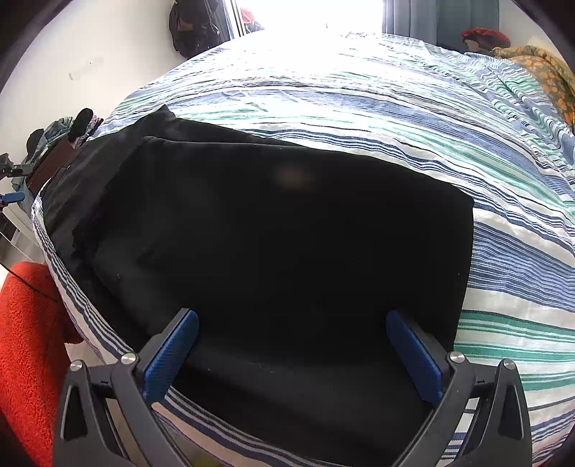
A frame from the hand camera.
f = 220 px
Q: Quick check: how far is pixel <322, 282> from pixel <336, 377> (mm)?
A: 50 millimetres
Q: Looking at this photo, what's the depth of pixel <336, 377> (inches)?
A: 3.7 inches
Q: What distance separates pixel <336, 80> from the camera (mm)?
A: 294 millimetres
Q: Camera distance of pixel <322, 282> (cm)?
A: 11.2 centimetres
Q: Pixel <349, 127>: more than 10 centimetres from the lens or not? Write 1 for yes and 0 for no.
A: 1
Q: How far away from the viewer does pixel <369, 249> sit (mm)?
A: 111 millimetres
